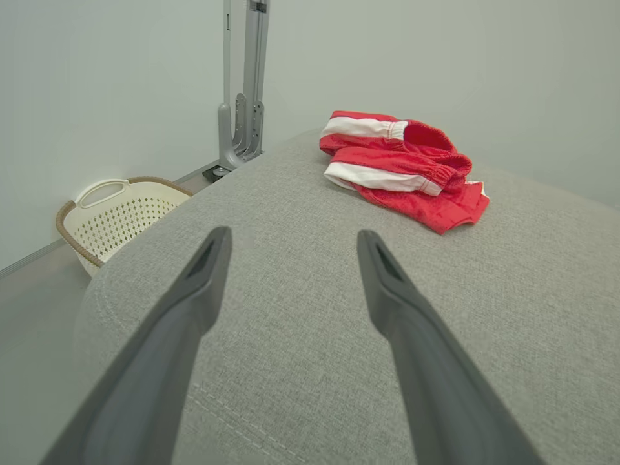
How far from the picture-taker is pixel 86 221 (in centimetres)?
58.7

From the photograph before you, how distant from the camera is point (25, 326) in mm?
510

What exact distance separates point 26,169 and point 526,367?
0.69 meters

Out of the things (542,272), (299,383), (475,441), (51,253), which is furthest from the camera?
(51,253)

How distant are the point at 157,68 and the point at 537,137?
787 millimetres

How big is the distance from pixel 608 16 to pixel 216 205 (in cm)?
72.5

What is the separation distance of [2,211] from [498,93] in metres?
0.95

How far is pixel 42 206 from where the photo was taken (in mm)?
527

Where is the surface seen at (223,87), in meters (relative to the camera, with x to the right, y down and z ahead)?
(-0.219, -0.371, 0.777)

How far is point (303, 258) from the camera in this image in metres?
0.26

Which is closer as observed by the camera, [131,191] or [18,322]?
[18,322]

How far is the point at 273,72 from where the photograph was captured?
81.9 cm

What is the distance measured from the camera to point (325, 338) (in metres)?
0.21

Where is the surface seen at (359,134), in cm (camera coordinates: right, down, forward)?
(5.3, -10.5, 34.2)

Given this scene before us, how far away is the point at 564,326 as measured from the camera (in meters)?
0.24

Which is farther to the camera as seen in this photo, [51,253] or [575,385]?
[51,253]

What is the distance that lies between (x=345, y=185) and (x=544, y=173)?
0.58 m

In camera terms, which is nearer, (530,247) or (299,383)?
(299,383)

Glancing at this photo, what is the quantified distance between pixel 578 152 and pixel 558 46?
0.21 metres

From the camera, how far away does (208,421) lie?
0.19 m

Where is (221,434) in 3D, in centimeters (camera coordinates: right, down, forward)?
(-5.2, 12.0, 18.5)

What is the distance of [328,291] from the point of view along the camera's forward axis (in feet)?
0.78

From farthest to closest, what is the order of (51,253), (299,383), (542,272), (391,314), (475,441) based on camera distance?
(51,253) > (542,272) > (299,383) > (391,314) > (475,441)
